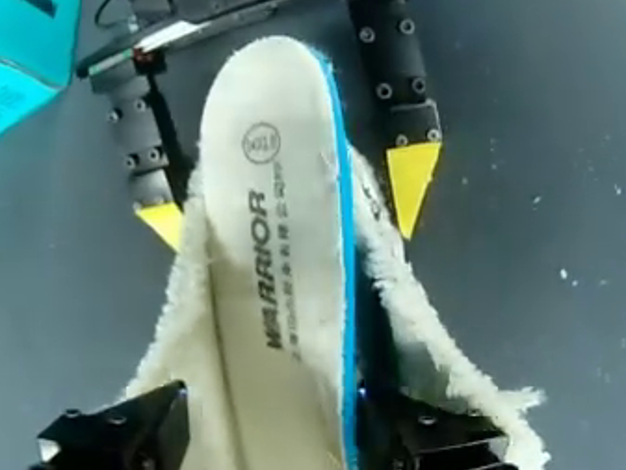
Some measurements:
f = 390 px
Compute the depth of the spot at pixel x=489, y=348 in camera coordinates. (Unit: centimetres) Estimated at 15.2 cm.
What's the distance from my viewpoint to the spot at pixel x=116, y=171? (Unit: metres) It's roughly 0.199 m from the lens.
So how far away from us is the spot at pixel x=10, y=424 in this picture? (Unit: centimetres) It's roughly 21.1 cm from the lens.
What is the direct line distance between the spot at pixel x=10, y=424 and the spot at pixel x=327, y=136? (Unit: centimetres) The distance is about 31.2 cm.
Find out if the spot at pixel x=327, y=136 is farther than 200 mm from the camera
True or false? false
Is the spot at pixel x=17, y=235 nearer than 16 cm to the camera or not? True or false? false
